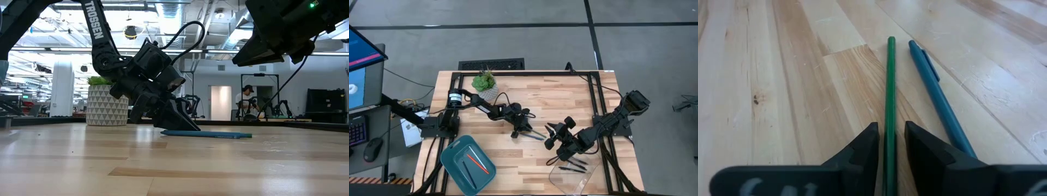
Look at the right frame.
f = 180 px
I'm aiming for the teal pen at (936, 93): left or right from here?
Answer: Right
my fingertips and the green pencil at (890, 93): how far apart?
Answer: 1 in
